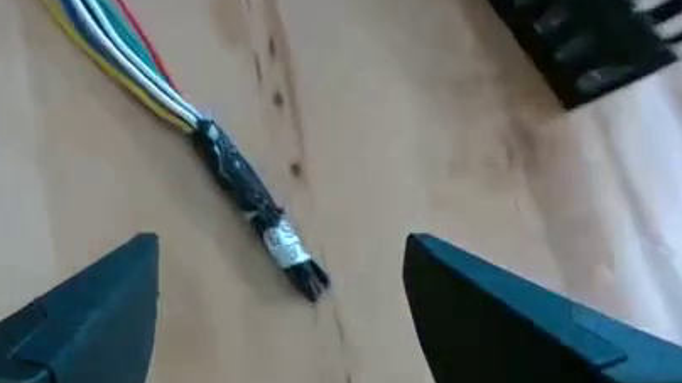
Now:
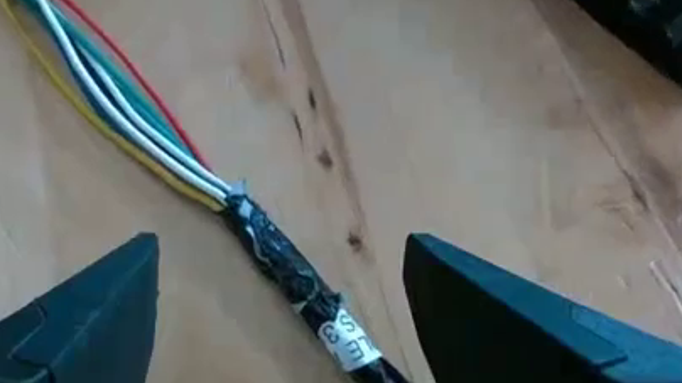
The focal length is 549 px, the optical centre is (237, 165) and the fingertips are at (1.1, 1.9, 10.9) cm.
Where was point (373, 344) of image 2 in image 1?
[304, 248]
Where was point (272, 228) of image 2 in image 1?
[234, 150]
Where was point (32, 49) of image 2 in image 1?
out of view
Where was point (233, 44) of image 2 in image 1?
out of view
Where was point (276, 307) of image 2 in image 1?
[231, 213]
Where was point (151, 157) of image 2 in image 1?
[132, 80]
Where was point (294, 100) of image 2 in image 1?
[257, 45]
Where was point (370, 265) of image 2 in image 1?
[305, 187]
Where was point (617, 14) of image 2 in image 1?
[521, 25]
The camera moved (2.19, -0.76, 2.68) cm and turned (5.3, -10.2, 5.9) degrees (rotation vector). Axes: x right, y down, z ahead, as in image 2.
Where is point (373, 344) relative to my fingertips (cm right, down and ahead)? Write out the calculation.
Same point in image 1: (304, 248)
Lens distortion: small
Corrected for the turn = (304, 248) rotated by (-5.3, 10.2, -5.9) degrees = (420, 292)
Parallax in y = 292 - 344 = -52 px
Pixels from centre = 292 - 165 = 127 px
Depth = (focal length · move down - pixels from centre · move ahead) / parallax = (549 · (-0.76) - 127 · 2.68) / (-52) = (-417.24 - 340.36) / (-52) = -757.6 / (-52) = 14.6 cm
Right of the camera = (x - centre x) · depth / focal length = (373 - 237) · 14.6 / 549 = 3.6 cm
Down from the camera = (y - centre y) · depth / focal length = (344 - 165) · 14.6 / 549 = 4.8 cm
Offset = (right, down, depth) - fingertips = (3.6, 4.8, 14.6) - (1.1, 1.9, 10.9) = (2.5, 2.9, 3.7) cm
Between the fingers? no
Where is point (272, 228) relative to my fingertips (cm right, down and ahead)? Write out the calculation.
Same point in image 1: (234, 150)
Lens distortion: small
Corrected for the turn = (234, 150) rotated by (-5.3, 10.2, -5.9) degrees = (334, 196)
Parallax in x = 334 - 272 = 62 px
Pixels from centre = 334 - 237 = 97 px
Depth = (focal length · move right - pixels from centre · move ahead) / parallax = (549 · 2.19 - 97 · 2.68) / 62 = (1202.31 - 259.96) / 62 = 942.35 / 62 = 15.2 cm
Right of the camera = (x - centre x) · depth / focal length = (272 - 237) · 15.2 / 549 = 1.0 cm
Down from the camera = (y - centre y) · depth / focal length = (228 - 165) · 15.2 / 549 = 1.7 cm
Offset = (right, down, depth) - fingertips = (1.0, 1.7, 15.2) - (1.1, 1.9, 10.9) = (-0.1, -0.2, 4.3) cm
Between the fingers? no
